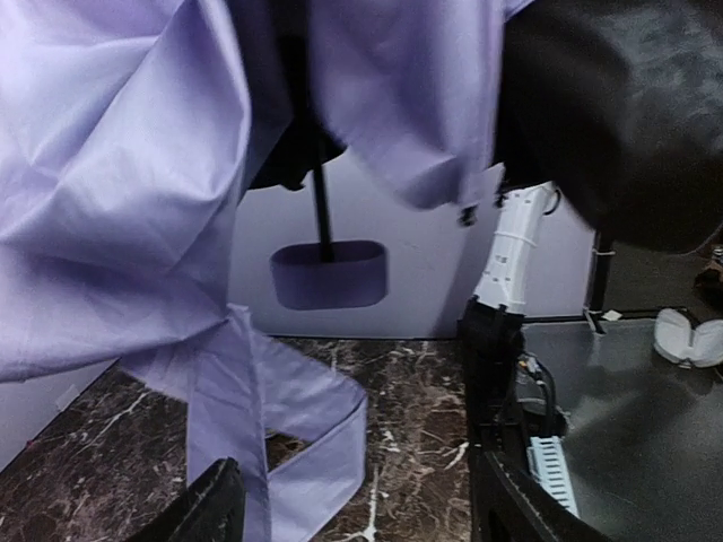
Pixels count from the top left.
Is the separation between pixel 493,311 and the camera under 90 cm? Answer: Yes.
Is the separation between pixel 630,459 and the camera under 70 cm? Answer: Yes.
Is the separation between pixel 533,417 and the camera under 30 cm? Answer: No.
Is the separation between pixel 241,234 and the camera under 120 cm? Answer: Yes.
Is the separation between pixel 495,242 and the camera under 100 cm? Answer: Yes.
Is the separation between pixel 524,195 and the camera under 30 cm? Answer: No.
